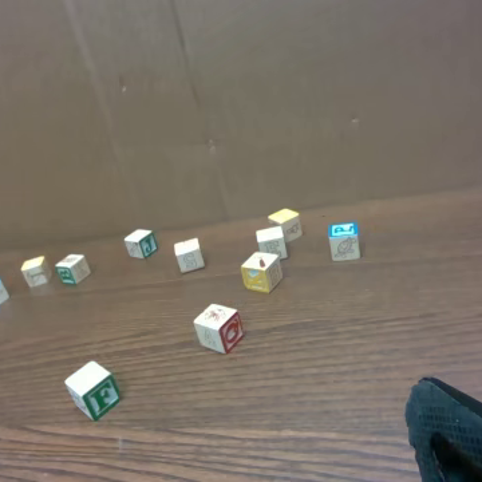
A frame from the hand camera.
So is the pale cube at [93, 387] left of the fingers, or right of them?
Answer:
Left
Still short of the pale cube at [93, 387] after the jaws advance 40 centimetres straight ahead? (Y/N)
Answer:
N
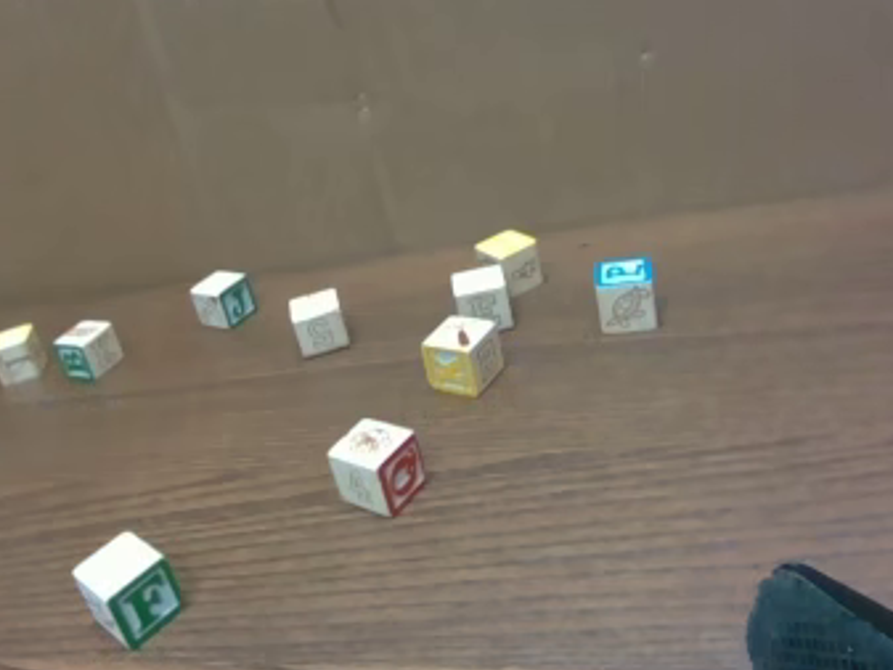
So is the pale cube at [128, 586] left of the fingers, or right of them?
Answer:
Left
Still short of the pale cube at [128, 586] after the jaws advance 30 centimetres straight ahead? (Y/N)
Answer:
N
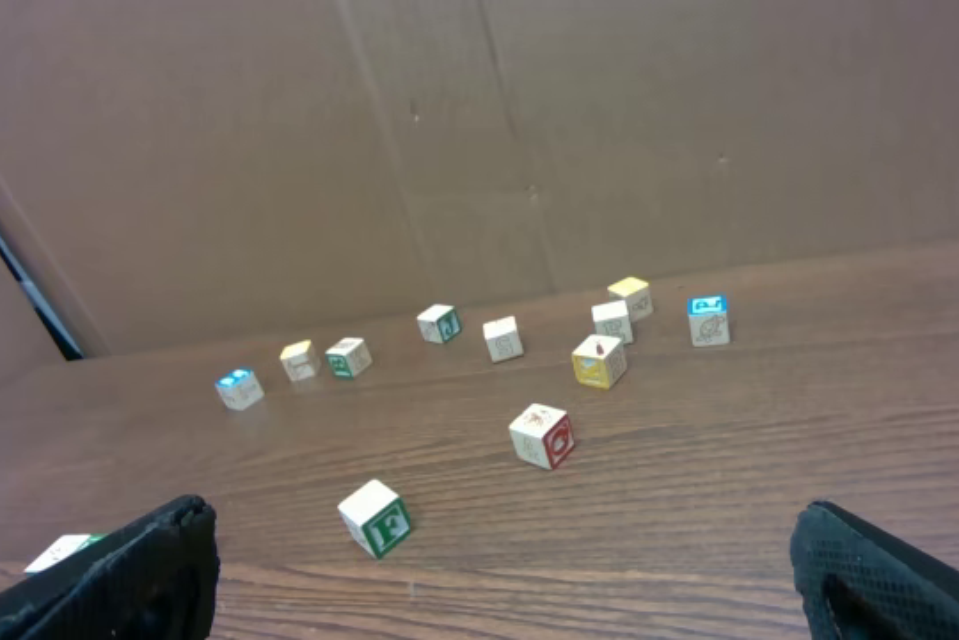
So is the pale cube at [375, 516] left of the fingers, or right of them?
Answer:
Left
Still short of the pale cube at [375, 516] after the jaws advance 30 centimetres straight ahead? (Y/N)
Answer:
N
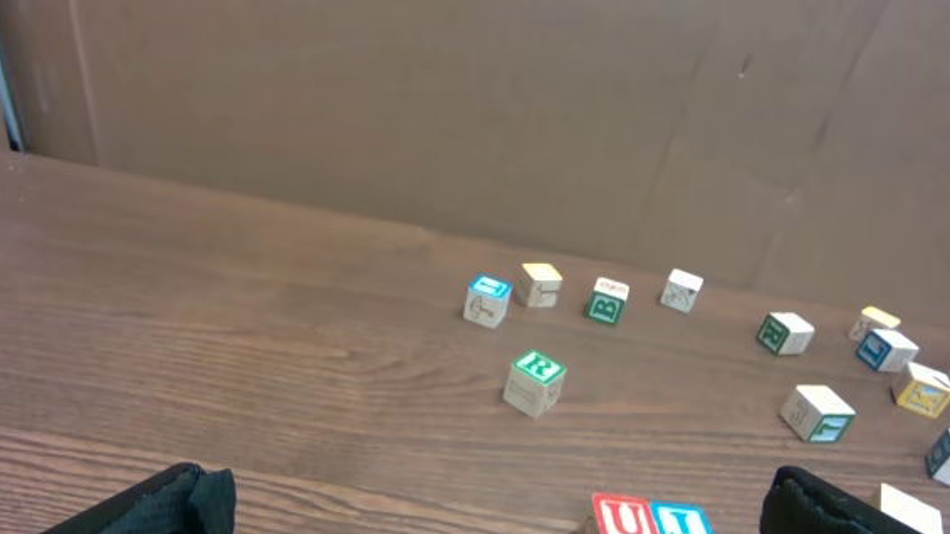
Still short of the blue-lettered cube at [487, 291] after the jaws advance 21 centimetres straight ahead? (Y/N)
Answer:
Y
